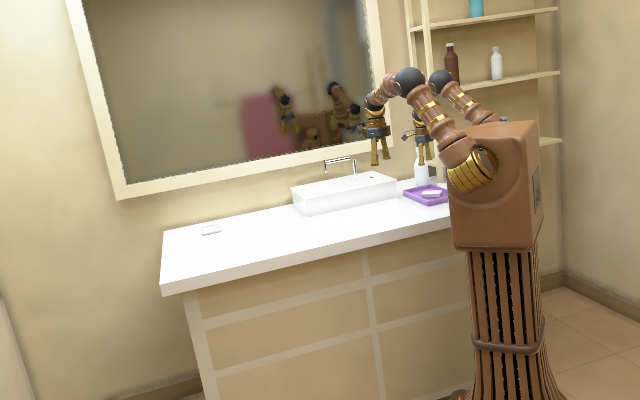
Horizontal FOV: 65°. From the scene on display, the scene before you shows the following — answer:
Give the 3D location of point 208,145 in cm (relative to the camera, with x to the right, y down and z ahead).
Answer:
(-53.5, -26.2, 240.4)

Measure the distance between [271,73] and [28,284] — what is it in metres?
1.521

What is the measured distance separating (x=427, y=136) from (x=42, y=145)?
1725 millimetres

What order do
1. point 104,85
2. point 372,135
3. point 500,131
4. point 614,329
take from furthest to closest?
point 614,329 → point 104,85 → point 372,135 → point 500,131

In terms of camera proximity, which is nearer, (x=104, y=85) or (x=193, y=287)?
(x=193, y=287)

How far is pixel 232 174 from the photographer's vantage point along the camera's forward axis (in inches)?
95.97

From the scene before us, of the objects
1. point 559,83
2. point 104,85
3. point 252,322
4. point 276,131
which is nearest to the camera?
point 252,322

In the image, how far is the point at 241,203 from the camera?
2.559 meters

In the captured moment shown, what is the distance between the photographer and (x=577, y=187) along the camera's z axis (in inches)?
116.07

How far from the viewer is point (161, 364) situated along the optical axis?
2608 millimetres

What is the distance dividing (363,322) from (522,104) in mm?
1586

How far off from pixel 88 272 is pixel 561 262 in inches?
109.16

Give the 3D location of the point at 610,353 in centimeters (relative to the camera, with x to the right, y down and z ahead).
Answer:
(142.5, 75.3, 245.8)

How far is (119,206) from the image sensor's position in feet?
7.873

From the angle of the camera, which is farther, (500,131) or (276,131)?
(276,131)

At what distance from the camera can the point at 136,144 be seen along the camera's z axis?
2315 millimetres

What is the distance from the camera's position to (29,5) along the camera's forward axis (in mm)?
2141

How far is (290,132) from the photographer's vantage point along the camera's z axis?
8.206 feet

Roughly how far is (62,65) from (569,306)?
9.738 feet

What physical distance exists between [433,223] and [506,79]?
1.039 meters

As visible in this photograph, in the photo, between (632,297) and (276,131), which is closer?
(276,131)

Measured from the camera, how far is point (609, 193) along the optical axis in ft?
8.955

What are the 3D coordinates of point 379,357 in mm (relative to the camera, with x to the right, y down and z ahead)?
(253, 669, 2128)
